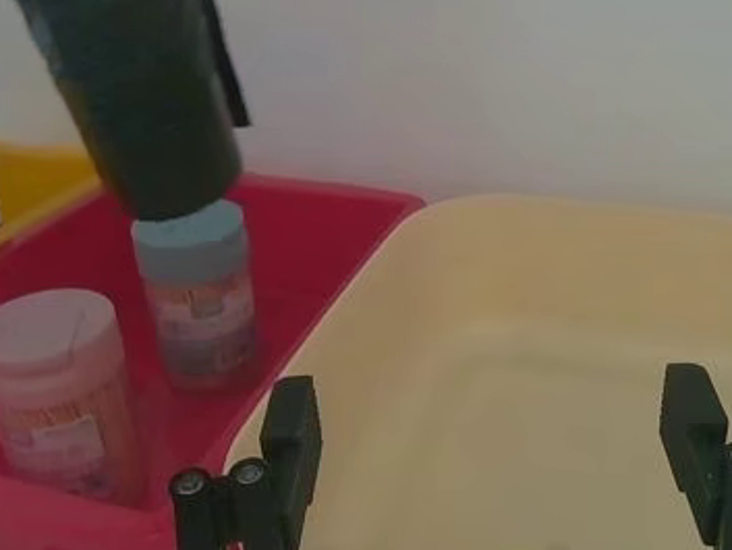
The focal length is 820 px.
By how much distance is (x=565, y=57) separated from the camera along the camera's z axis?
0.38 m

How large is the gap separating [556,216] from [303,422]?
0.26 metres

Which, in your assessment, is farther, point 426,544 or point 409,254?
point 409,254

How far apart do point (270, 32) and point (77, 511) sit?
0.28m

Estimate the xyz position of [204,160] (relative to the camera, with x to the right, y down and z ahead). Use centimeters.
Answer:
(-4.6, -3.3, 23.8)

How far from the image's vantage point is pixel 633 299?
392mm

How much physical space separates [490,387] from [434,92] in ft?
0.50

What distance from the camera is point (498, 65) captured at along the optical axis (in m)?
0.40

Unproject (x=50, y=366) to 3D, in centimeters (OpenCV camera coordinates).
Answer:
(-10.7, 3.1, 29.3)

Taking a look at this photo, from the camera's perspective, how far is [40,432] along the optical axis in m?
0.30

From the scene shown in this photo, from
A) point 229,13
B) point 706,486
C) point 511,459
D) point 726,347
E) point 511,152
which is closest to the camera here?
point 706,486

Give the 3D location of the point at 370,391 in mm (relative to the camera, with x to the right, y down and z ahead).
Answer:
(3, 50, 354)

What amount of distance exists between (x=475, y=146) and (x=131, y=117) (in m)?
0.24

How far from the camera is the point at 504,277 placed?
0.41 metres

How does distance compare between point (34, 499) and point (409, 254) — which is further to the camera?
point (409, 254)

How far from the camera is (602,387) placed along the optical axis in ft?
1.25

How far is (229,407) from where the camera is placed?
39.2 cm

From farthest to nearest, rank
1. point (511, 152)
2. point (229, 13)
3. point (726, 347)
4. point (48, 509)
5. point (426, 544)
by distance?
point (229, 13)
point (511, 152)
point (726, 347)
point (426, 544)
point (48, 509)

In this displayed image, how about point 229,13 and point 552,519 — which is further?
point 229,13

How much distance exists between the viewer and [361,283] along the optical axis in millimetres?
342

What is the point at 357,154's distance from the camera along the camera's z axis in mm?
458

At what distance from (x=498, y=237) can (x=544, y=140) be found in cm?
5.5

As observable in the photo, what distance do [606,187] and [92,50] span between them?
0.27 metres
